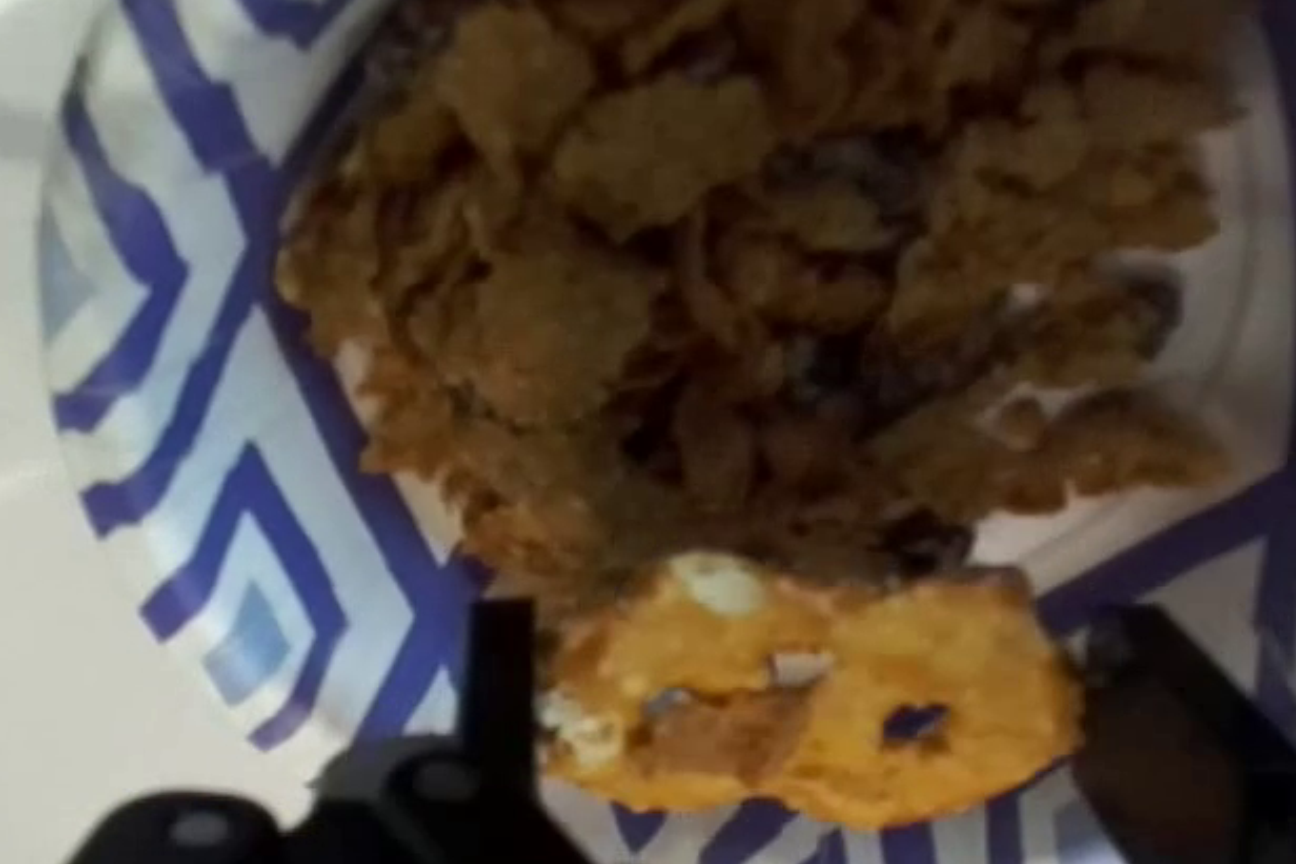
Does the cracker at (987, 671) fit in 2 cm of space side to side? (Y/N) N
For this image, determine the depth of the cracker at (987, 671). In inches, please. approximately 6.0 in
